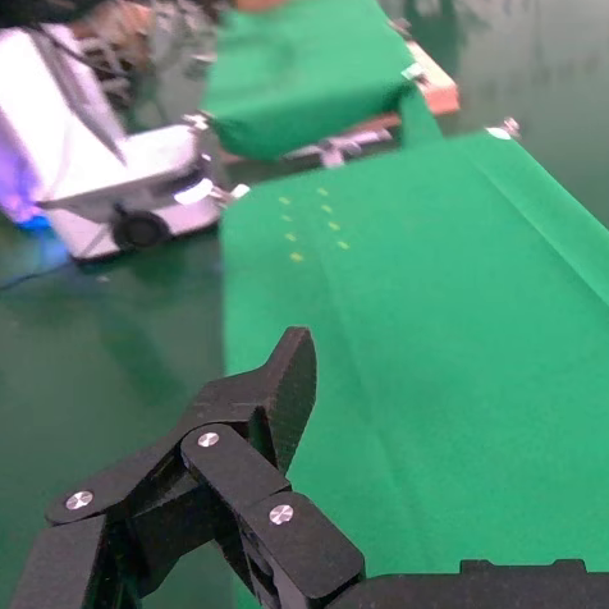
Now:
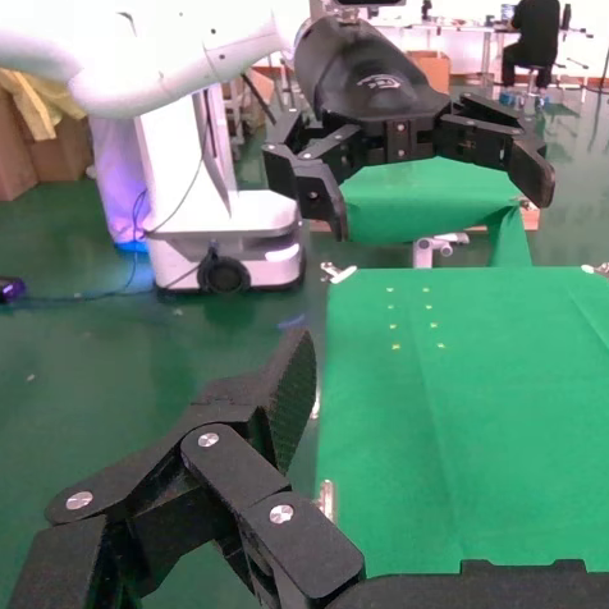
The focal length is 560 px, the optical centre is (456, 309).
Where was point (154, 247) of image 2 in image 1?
[54, 218]
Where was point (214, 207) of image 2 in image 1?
[103, 160]
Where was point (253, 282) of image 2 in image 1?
[173, 229]
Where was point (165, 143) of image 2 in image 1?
[22, 104]
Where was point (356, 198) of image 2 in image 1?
[240, 113]
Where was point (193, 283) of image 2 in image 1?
[110, 245]
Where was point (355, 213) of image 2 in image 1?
[242, 129]
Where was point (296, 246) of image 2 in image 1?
[206, 182]
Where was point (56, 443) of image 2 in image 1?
[8, 437]
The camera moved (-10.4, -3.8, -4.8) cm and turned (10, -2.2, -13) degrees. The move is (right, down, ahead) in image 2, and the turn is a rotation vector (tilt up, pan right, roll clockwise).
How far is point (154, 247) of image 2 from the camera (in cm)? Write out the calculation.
In image 1: (54, 218)
Lens distortion: small
Without the rotation = (54, 218) rotated by (-10, 2.2, 13) degrees = (113, 236)
Parallax in x = 113 - 154 = -41 px
Pixels from centre = 113 - 456 = -343 px
Depth = (focal length * move right - pixels from centre * move ahead) / parallax = (560 * (-10.4) - (-343) * (-4.8)) / (-41) = (-5824 - 1646.4) / (-41) = -7470.4 / (-41) = 182.2 cm
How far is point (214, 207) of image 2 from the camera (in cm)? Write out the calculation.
In image 1: (103, 160)
Lens distortion: small
Without the rotation = (103, 160) rotated by (-10, 2.2, 13) degrees = (175, 195)
Parallax in x = 175 - 214 = -39 px
Pixels from centre = 175 - 456 = -281 px
Depth = (focal length * move right - pixels from centre * move ahead) / parallax = (560 * (-10.4) - (-281) * (-4.8)) / (-39) = (-5824 - 1348.8) / (-39) = -7172.8 / (-39) = 183.9 cm
